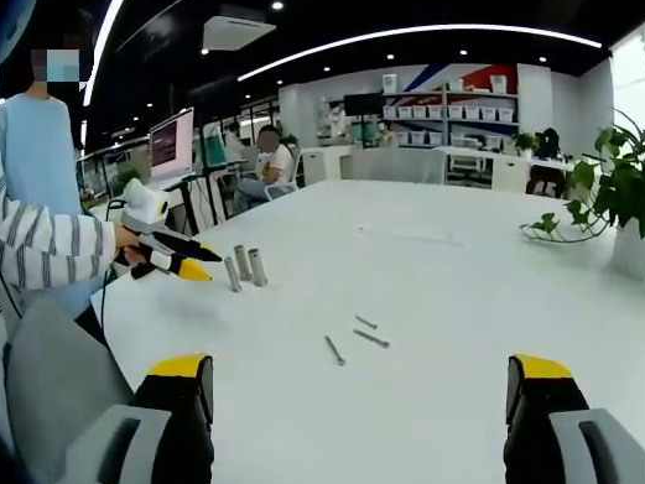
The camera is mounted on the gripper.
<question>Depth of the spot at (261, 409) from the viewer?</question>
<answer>approximately 0.22 meters</answer>
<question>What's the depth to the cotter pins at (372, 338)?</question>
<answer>approximately 0.30 meters</answer>
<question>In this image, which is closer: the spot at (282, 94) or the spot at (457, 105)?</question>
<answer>the spot at (457, 105)</answer>
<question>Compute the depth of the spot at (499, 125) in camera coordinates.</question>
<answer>approximately 3.81 meters</answer>
